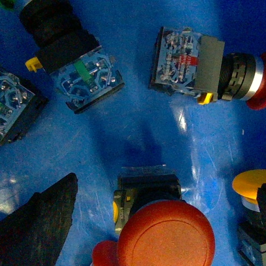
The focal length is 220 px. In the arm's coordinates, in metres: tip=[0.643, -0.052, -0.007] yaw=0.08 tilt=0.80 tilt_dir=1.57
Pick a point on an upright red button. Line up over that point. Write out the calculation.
Upright red button: at (165, 235)
Where the gripper would land: (161, 184)
Gap right in the picture ≈ -0.004 m
Gap up in the picture ≈ -0.020 m
Picture right, in the arm's axes = (cos(yaw), sin(yaw)) = (cos(0.08), sin(0.08)) = (0.997, 0.080)
Picture up, in the arm's axes = (-sin(yaw), cos(yaw)) = (-0.080, 0.997)
Move = gap right * picture right + gap up * picture up = -0.004 * (0.997, 0.080) + (-0.020) * (-0.080, 0.997) = (-0.002, -0.020) m
New position = tip + move = (0.643, -0.052) + (-0.002, -0.020) = (0.641, -0.072) m
Length of the move = sqrt((-0.002)^2 + (-0.020)^2) = 0.02010 m
Lined up before moving (within 0.02 m)? 0.02010 >= 0.02, so no
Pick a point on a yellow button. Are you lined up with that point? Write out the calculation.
Yellow button: at (251, 180)
Where the gripper would land: (161, 184)
Gap right in the picture ≈ 0.065 m
Gap up in the picture ≈ 0.006 m
Picture right, in the arm's axes = (cos(yaw), sin(yaw)) = (cos(0.08), sin(0.08)) = (0.997, 0.080)
Picture up, in the arm's axes = (-sin(yaw), cos(yaw)) = (-0.080, 0.997)
Move = gap right * picture right + gap up * picture up = 0.065 * (0.997, 0.080) + 0.006 * (-0.080, 0.997) = (0.064, 0.011) m
New position = tip + move = (0.643, -0.052) + (0.064, 0.011) = (0.707, -0.041) m
Length of the move = sqrt(0.064^2 + 0.011^2) = 0.065 m
Lined up (within 0.02 m)? 0.065 >= 0.02, so no
